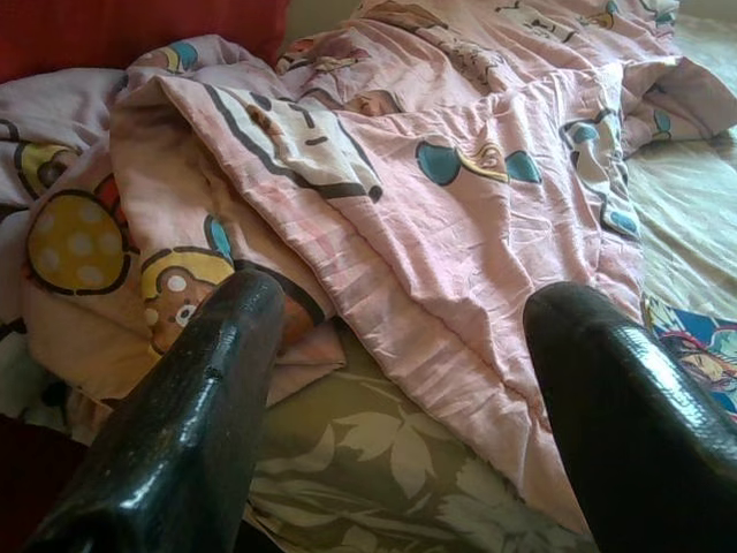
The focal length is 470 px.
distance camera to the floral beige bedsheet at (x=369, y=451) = 0.33 meters
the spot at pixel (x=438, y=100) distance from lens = 0.61 meters
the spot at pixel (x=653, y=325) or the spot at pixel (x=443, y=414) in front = The spot at pixel (x=443, y=414)
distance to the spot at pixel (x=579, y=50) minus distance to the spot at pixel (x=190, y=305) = 0.64 meters
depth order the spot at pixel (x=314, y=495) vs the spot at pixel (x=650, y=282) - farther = The spot at pixel (x=650, y=282)
